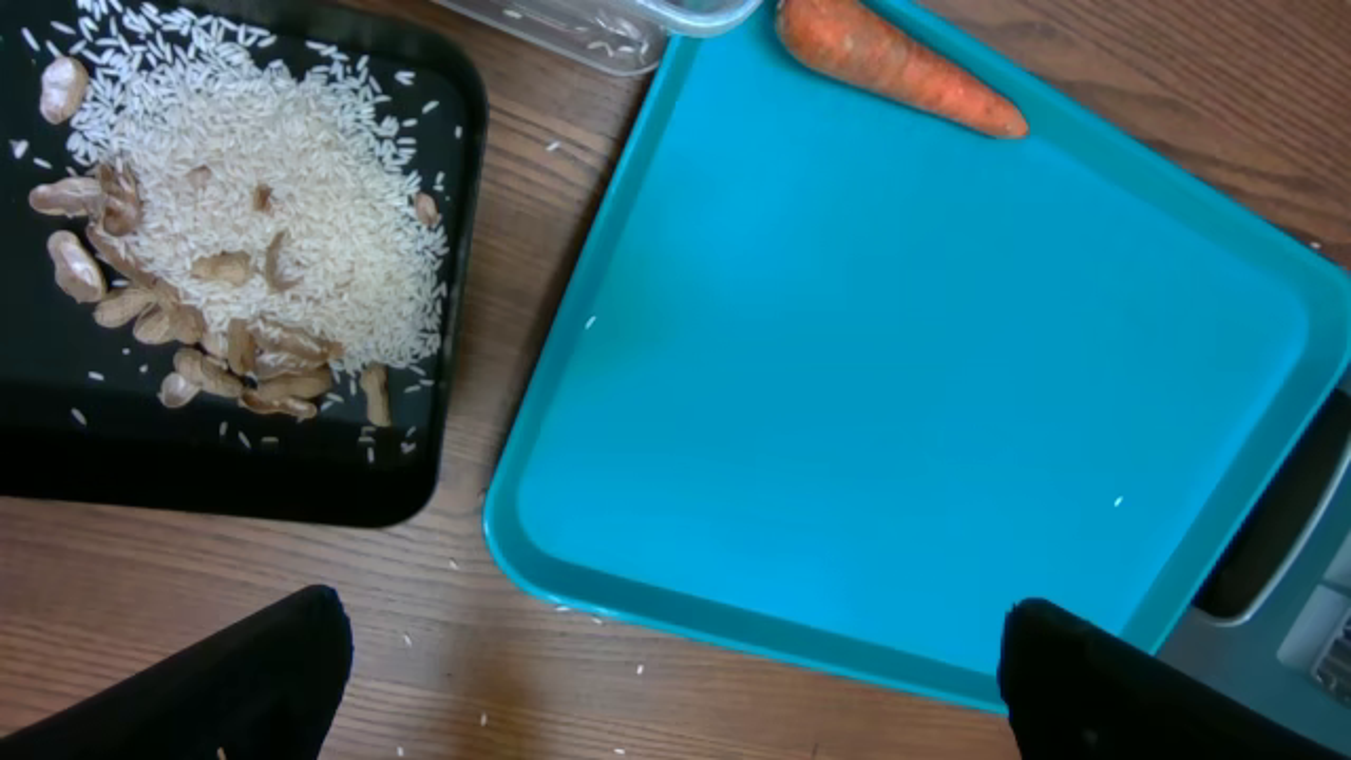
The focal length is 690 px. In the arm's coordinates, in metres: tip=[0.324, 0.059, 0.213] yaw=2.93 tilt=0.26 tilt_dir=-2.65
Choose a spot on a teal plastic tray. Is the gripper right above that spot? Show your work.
Teal plastic tray: pixel (944, 357)
Spot straight below the gripper: (577, 320)
Gap right in the picture ≈ 0.180 m
Gap up in the picture ≈ -0.025 m
Picture right, in the arm's axes = (cos(yaw), sin(yaw)) = (cos(2.93), sin(2.93)) = (-0.978, 0.210)
Picture up, in the arm's axes = (-sin(yaw), cos(yaw)) = (-0.210, -0.978)
Move = gap right * picture right + gap up * picture up = 0.180 * (-0.978, 0.210) + (-0.025) * (-0.210, -0.978) = (-0.171, 0.062) m
Goal = tip + move = (0.324, 0.059) + (-0.171, 0.062) = (0.153, 0.121) m
Length of the move = sqrt((-0.171)^2 + 0.062^2) = 0.182 m
Lined up (within 0.02 m)? 0.182 >= 0.02, so no
